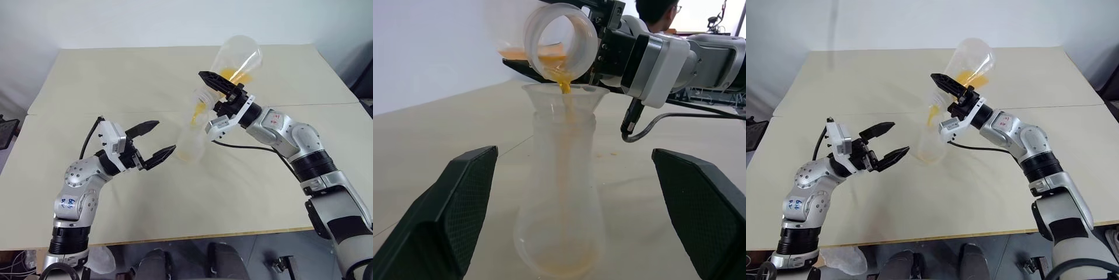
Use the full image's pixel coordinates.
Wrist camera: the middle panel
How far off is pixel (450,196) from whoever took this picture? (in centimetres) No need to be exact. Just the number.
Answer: 6
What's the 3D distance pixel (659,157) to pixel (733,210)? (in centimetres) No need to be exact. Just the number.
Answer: 4
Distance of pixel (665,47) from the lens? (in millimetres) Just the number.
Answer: 158
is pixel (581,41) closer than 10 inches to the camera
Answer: yes
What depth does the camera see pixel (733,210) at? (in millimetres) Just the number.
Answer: 58
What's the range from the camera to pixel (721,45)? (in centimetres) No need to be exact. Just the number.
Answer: 22
